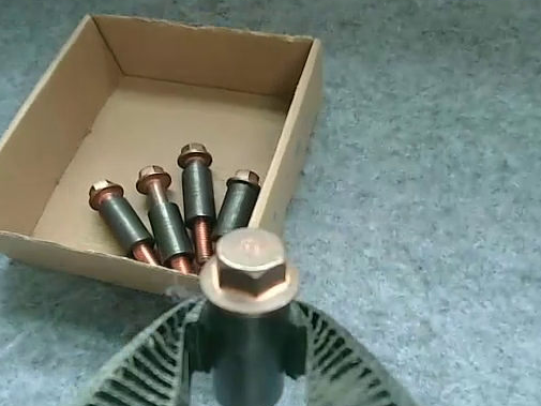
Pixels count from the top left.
What distance separates the cardboard box near [53, 131] from the camera? Report lengths in millimetres. 293 mm
What distance separates pixel [41, 41] from the camera? Report lengths in millimetres. 386 mm
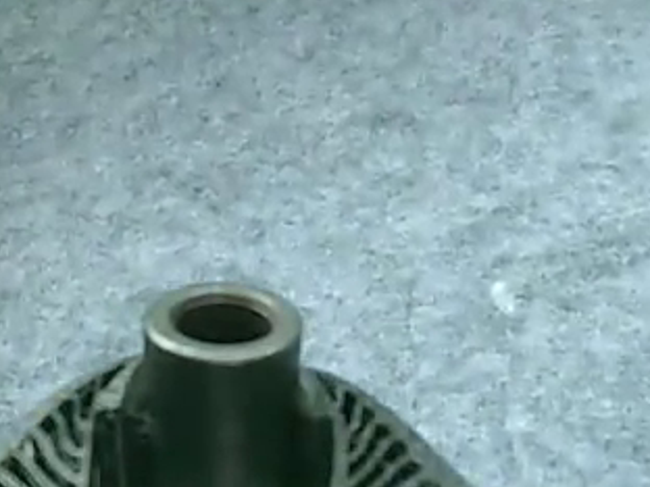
What distance separates the upright black sleeve near [215, 485] from the camera? Report lengths in millimetres. 113 mm
What distance separates pixel [11, 329] from the camera? Report lengths in millimetres. 244 mm
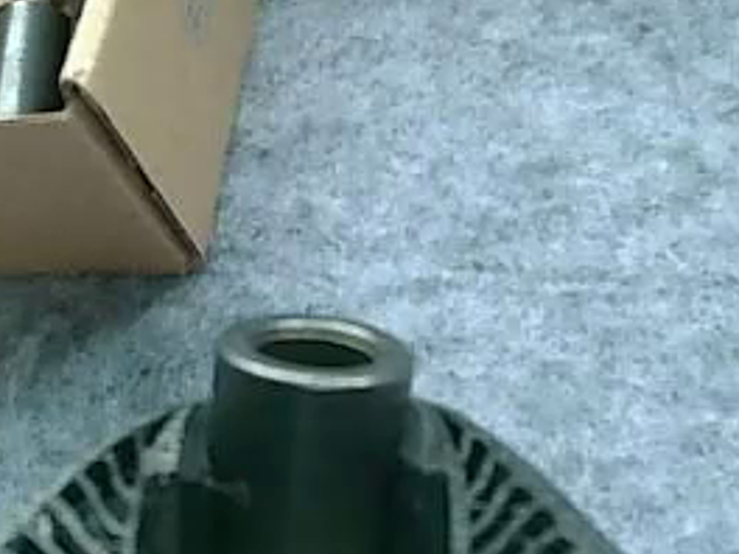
What distance separates pixel [603, 393] from the camera? Report lengths in millimetres. 198 mm
What distance separates pixel [309, 132] from the camera? Report lengths in millimetres. 240 mm
